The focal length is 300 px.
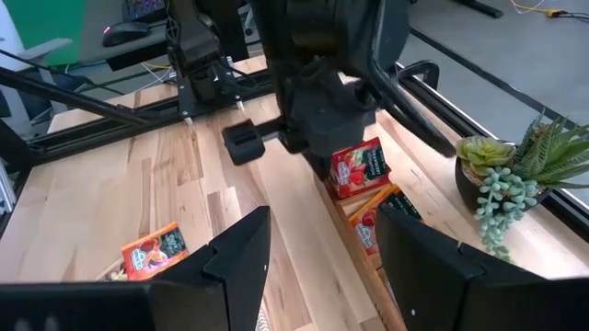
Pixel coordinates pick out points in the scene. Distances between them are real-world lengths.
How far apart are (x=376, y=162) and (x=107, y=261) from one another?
0.379 meters

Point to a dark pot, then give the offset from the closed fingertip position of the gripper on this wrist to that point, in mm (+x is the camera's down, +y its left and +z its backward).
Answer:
(468,190), offset (12, -189, -243)

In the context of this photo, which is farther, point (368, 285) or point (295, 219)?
point (295, 219)

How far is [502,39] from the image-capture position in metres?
2.367

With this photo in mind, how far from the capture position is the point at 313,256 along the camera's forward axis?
0.365m

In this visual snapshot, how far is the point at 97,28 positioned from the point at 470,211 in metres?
1.039

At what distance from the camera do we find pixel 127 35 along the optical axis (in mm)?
758

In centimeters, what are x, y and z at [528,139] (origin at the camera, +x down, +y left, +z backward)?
(-2.7, -24.3, -31.4)

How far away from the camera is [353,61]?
19.5cm

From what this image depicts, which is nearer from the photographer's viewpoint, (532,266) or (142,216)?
(532,266)

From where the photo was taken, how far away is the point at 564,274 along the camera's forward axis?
312mm

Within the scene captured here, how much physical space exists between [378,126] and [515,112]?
169.8 cm

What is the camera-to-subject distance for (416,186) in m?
0.417

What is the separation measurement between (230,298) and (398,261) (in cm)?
5.0

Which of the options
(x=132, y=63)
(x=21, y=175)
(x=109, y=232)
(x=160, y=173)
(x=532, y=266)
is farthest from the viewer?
(x=132, y=63)

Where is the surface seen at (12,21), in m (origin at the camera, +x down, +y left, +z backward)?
(-1.043, 2.099, -2.151)

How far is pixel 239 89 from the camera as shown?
2.029 feet

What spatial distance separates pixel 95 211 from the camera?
46.4 centimetres
